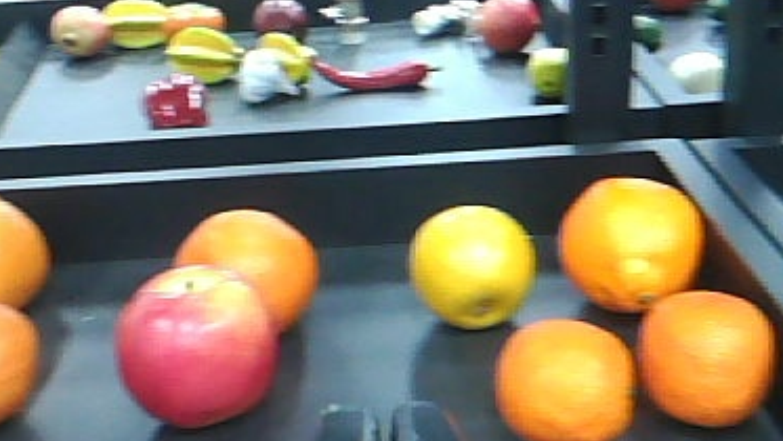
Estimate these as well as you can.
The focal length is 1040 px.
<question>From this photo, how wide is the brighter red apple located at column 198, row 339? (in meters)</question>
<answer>0.091</answer>
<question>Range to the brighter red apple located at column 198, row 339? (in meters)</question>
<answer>0.590</answer>
